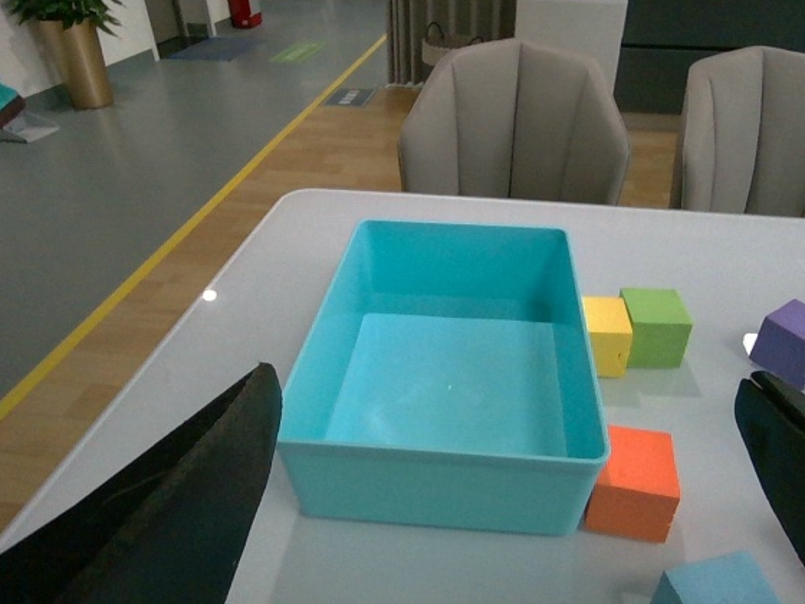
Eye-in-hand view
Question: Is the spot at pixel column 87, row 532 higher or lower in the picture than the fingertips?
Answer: lower

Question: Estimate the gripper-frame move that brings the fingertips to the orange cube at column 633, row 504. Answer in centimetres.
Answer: 12.4 to the right; 29.0 down; 19.6 forward

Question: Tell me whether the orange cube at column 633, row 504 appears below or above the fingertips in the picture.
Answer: below

